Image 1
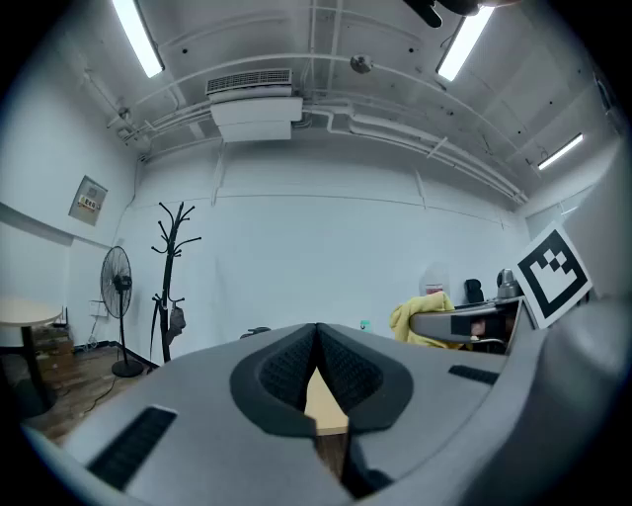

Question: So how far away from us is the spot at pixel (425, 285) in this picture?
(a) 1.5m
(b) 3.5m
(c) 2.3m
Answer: a

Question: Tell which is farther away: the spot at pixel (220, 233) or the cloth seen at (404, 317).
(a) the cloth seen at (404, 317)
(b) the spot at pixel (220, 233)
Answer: b

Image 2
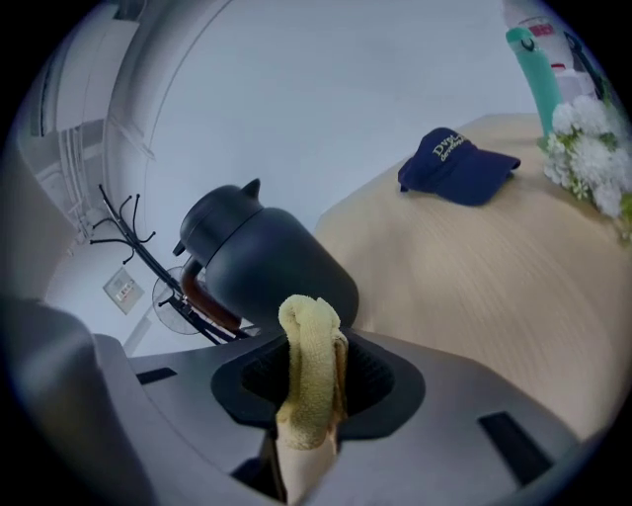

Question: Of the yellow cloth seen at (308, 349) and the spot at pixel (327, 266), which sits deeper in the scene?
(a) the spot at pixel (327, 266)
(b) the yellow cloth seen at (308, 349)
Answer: a

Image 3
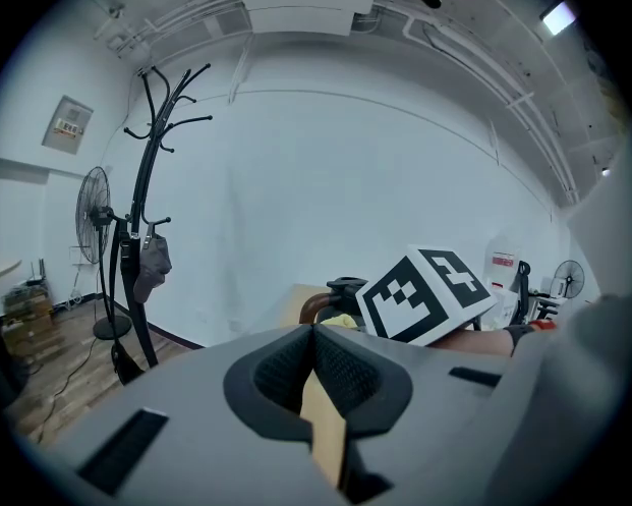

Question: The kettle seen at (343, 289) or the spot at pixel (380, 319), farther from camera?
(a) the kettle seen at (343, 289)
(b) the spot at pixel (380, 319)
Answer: a

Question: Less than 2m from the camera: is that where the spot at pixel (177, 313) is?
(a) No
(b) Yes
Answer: b

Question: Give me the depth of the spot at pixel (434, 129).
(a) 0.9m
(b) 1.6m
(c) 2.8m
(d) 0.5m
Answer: a

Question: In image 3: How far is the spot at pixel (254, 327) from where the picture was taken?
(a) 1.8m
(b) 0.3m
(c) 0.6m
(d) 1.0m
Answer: d

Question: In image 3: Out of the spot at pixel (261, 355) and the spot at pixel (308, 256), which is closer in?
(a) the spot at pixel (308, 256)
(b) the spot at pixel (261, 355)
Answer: b

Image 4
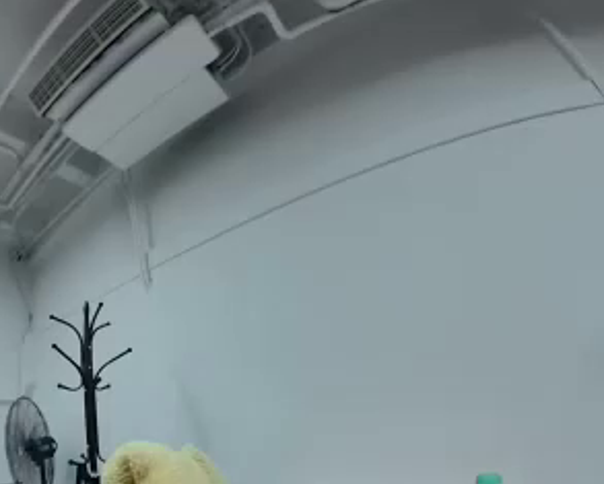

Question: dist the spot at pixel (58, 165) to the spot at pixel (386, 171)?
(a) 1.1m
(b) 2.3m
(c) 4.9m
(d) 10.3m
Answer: b

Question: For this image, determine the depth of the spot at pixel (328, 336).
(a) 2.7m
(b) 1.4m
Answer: b

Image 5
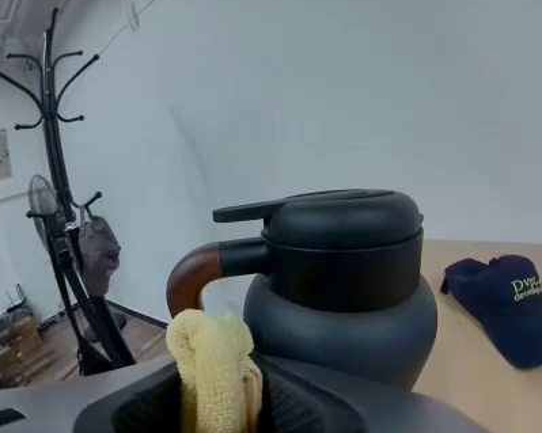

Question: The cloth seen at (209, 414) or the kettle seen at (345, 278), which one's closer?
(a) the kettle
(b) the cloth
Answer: b

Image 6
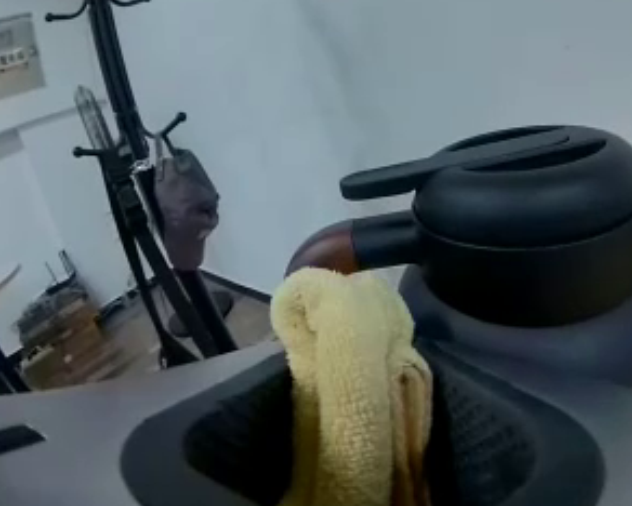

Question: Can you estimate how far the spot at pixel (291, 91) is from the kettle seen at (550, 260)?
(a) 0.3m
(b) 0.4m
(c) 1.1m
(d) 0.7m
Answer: c

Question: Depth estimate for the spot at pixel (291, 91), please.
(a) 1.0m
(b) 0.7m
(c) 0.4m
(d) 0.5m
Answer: a

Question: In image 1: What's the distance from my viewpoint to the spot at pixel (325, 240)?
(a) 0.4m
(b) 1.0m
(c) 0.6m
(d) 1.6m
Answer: d

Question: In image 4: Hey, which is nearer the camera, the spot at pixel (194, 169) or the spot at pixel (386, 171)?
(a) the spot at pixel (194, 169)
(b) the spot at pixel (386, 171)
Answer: b

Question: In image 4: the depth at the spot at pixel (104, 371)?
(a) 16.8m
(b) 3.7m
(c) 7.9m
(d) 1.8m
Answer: d

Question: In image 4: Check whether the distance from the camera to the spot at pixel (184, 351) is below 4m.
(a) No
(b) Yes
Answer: b

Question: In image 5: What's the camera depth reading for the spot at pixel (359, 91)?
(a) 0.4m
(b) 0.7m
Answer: b

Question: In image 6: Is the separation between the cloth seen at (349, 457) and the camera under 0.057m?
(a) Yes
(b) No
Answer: b

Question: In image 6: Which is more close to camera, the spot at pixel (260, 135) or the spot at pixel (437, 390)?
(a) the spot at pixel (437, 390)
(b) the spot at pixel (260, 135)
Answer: a

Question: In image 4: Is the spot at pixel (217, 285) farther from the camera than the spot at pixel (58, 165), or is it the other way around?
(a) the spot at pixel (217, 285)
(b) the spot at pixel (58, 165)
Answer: b

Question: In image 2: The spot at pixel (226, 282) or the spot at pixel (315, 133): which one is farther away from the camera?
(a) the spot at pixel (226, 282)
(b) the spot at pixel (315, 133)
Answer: b

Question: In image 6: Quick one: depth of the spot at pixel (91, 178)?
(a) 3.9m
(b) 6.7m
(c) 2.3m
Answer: c

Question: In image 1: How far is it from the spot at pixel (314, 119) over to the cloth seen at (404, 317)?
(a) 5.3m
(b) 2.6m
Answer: b

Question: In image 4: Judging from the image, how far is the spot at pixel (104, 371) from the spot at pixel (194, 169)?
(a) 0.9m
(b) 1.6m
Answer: b

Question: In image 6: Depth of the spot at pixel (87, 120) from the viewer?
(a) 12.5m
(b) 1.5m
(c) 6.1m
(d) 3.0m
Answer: b

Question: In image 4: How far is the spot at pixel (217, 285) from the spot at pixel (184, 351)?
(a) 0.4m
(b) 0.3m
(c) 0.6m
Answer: a

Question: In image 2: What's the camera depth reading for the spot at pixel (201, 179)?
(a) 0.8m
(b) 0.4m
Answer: a

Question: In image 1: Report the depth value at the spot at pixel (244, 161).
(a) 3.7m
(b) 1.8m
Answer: b

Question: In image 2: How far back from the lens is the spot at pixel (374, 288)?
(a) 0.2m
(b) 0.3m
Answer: a

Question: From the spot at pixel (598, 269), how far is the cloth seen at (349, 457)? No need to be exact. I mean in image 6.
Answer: 0.1m

